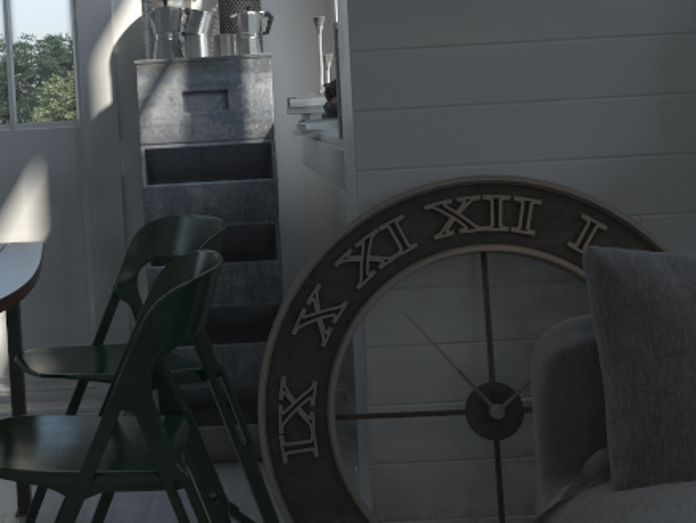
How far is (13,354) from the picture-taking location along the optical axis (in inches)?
183

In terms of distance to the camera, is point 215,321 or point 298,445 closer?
point 298,445

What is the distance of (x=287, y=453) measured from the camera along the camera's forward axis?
3.45 meters

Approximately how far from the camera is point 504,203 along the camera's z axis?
3518 mm

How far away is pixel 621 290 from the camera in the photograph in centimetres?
306

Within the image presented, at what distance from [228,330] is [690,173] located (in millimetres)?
2342

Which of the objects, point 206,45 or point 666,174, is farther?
point 206,45

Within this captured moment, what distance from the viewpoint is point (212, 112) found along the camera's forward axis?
5.17m

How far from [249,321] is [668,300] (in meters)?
2.60

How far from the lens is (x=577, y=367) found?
10.3 feet

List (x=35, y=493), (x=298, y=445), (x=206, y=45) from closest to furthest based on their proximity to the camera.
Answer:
(x=298, y=445)
(x=35, y=493)
(x=206, y=45)

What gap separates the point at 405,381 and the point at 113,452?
787mm

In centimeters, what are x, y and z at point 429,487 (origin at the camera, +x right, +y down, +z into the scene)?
(20, 57, 365)

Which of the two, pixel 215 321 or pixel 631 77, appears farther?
pixel 215 321

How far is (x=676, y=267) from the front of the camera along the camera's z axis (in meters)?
3.11

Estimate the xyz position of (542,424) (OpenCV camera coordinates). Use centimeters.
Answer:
(42, 35, 317)

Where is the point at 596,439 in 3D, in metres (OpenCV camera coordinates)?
(0.53, 0.38, 3.16)

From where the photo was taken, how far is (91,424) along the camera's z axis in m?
3.48

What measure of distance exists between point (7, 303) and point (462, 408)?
117cm

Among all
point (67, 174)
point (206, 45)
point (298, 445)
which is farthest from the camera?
point (67, 174)

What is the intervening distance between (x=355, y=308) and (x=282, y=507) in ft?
1.67

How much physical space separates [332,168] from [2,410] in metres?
2.20

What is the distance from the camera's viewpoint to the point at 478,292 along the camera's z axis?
3604mm
